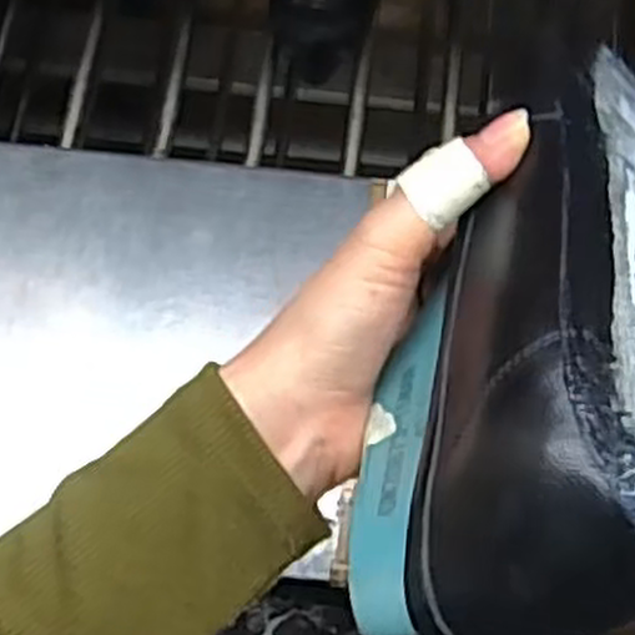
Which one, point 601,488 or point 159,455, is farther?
point 159,455

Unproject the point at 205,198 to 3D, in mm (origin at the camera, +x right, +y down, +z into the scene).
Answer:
(-69, -75, 611)

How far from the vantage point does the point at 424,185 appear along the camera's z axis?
292 millimetres

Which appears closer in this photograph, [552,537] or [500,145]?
[552,537]

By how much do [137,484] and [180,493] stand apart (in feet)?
0.04

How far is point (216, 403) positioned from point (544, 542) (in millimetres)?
112

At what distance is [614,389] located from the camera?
22.5 cm

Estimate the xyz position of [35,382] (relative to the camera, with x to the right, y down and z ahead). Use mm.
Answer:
(-161, 36, 581)

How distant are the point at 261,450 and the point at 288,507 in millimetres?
19

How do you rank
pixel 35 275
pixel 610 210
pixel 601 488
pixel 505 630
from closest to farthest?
pixel 601 488 < pixel 505 630 < pixel 610 210 < pixel 35 275

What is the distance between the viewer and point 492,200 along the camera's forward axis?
0.29 metres

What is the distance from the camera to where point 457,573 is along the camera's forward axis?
23.4 centimetres

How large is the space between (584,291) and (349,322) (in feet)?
0.25

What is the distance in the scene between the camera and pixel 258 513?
0.30 m

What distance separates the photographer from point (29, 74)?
0.98 metres

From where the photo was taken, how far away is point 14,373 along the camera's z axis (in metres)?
0.58

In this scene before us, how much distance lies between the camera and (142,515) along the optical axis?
0.29 metres

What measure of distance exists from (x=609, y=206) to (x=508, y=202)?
0.098 feet

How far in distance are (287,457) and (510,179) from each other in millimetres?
107

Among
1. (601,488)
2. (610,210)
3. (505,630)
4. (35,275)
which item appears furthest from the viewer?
(35,275)

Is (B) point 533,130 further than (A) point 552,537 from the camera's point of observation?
Yes

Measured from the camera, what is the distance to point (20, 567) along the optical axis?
11.64 inches

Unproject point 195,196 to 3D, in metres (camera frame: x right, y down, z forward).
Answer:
(-0.076, -0.076, 0.611)
